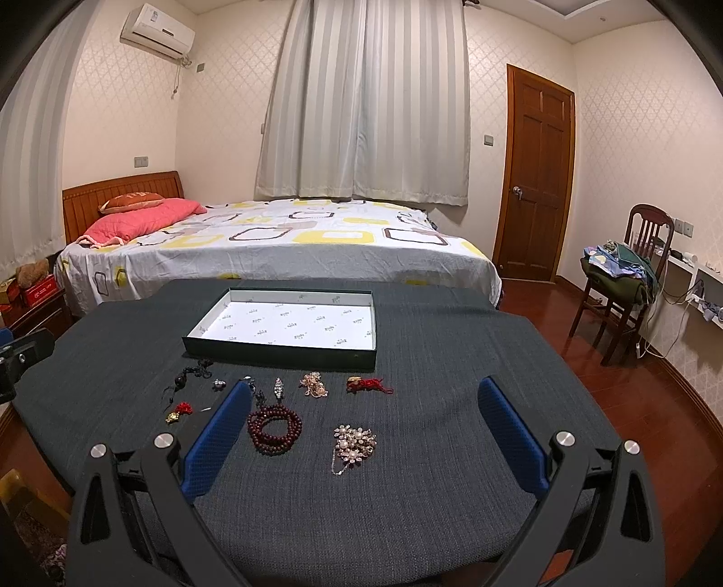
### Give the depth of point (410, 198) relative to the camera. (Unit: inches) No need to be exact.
78 in

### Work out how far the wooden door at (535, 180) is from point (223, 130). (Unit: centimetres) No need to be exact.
275 cm

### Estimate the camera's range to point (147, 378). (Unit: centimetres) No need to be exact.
33 cm

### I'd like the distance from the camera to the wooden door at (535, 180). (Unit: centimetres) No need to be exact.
195 cm

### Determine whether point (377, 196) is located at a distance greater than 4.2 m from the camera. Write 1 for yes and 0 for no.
0

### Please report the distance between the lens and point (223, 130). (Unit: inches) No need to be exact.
70 in

